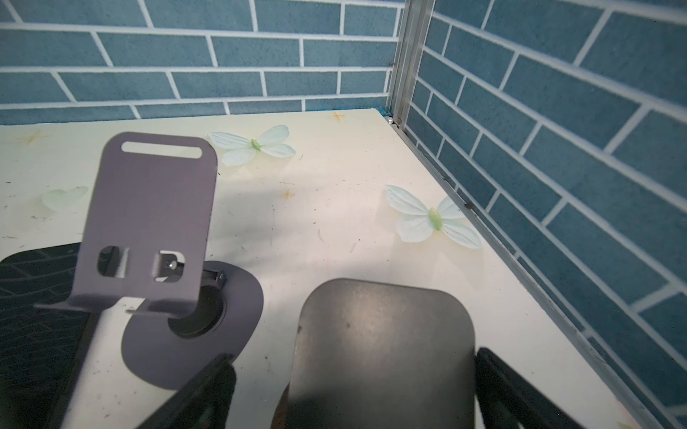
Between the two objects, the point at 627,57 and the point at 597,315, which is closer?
the point at 627,57

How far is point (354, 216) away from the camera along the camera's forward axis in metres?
0.252

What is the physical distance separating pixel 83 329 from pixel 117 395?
0.047 metres

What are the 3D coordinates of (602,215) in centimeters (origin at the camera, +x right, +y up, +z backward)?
(21.8, 0.8, -20.8)

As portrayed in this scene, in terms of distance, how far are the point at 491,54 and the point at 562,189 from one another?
16.6 centimetres

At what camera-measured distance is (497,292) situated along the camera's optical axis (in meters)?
0.208

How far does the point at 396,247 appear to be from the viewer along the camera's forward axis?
0.757 feet

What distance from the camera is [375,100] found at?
458 millimetres

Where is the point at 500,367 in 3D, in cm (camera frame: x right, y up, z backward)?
(5.0, -4.4, -8.0)

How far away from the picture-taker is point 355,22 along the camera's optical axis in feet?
1.199

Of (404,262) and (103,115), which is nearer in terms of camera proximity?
(404,262)

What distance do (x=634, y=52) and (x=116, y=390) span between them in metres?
0.400

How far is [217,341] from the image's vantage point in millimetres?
161

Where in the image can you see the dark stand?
(383, 334)

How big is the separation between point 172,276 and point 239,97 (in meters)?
0.352

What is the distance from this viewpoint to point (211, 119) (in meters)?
0.353

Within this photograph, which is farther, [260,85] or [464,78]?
[260,85]

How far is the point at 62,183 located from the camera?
245mm
